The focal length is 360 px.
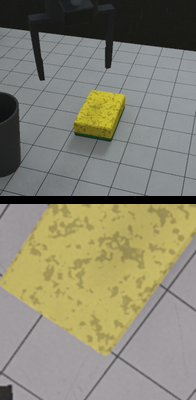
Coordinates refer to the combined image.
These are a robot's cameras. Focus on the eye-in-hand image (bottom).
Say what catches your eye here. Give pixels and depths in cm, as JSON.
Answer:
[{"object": "sponge", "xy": [109, 235], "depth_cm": 16.4}]

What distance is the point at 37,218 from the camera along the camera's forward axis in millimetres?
199

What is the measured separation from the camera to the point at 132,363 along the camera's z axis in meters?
0.206

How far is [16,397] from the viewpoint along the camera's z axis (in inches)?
8.87

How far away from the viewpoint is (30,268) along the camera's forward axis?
0.176 meters

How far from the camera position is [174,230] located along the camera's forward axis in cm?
15.7

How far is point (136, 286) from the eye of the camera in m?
0.167

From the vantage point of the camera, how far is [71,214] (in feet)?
0.544
